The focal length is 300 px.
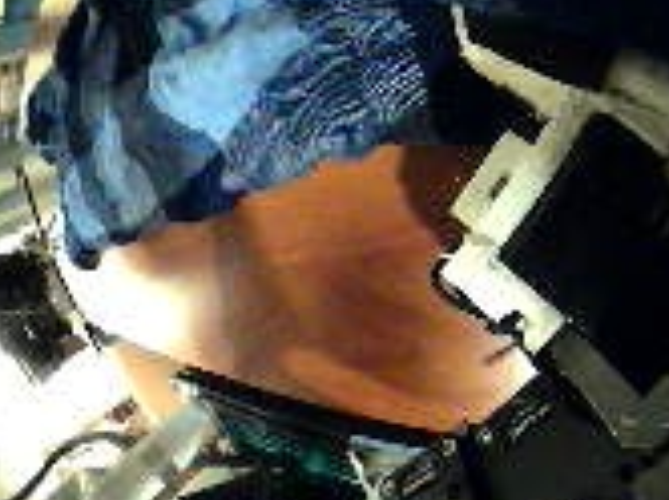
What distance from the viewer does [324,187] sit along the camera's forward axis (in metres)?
0.14

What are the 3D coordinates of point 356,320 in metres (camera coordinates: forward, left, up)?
(0.162, -0.012, -0.038)

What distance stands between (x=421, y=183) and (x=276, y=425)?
0.42m

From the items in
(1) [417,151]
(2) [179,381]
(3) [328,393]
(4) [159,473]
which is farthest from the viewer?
(2) [179,381]

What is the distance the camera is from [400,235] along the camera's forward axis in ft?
0.42

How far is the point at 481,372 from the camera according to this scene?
0.432 ft

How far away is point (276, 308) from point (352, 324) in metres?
0.06

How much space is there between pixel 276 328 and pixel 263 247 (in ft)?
0.20

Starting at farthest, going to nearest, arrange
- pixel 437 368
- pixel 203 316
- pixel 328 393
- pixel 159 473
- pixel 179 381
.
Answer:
pixel 179 381 → pixel 159 473 → pixel 203 316 → pixel 328 393 → pixel 437 368

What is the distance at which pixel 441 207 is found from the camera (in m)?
0.12

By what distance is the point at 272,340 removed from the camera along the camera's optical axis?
215 mm

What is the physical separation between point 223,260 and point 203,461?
56.8cm

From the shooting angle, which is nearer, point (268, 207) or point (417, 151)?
point (417, 151)

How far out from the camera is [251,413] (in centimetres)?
43.1

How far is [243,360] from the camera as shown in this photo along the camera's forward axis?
0.832ft

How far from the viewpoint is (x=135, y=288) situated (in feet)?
1.13

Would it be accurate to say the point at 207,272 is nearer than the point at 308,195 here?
No

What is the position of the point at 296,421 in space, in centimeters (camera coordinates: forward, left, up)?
(36.7, 5.3, -22.6)

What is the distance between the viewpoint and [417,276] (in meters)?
0.13

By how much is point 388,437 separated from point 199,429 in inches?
16.42

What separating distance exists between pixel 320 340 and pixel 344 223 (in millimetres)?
82

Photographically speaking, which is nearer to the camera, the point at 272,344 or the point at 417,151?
the point at 417,151

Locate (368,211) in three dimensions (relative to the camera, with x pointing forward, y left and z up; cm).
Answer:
(13.4, -1.5, 1.7)
